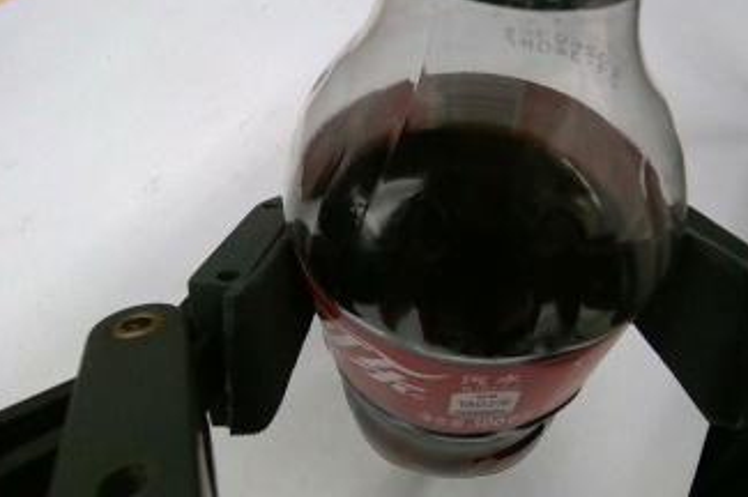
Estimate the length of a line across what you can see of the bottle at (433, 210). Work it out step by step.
Actual span ~ 6.5 cm
Edge pixels: (286, 210), (682, 210)
Apparent span = 682 - 286 = 396 px
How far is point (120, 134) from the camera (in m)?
0.28
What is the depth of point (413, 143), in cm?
6.7
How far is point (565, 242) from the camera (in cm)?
6.8
